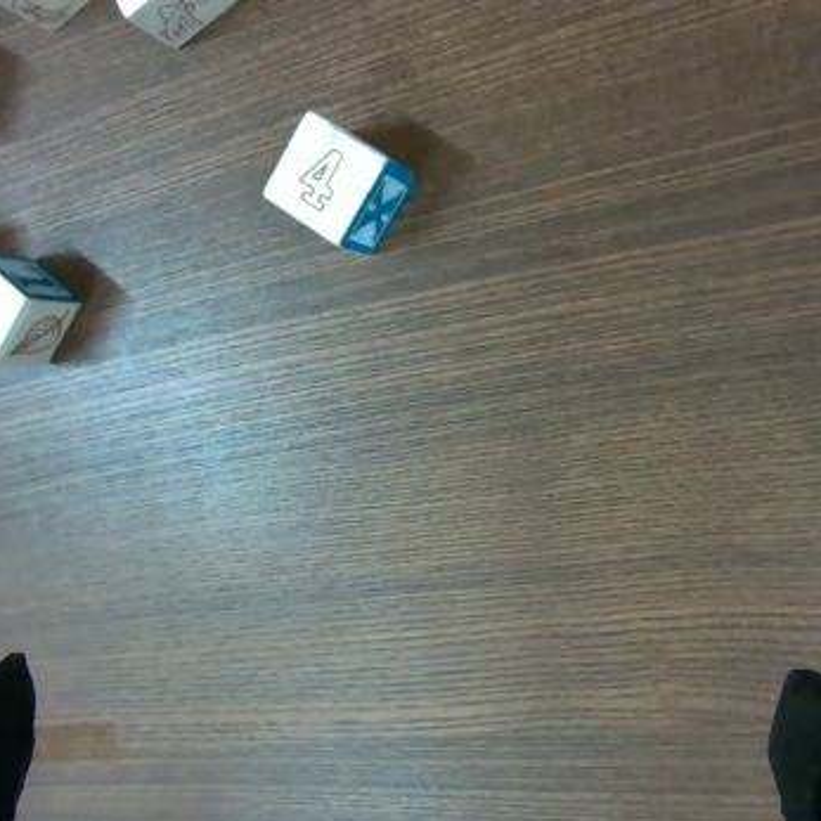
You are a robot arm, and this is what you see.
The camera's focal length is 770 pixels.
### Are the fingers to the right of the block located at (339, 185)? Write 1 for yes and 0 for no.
1

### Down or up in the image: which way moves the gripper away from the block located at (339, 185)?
down

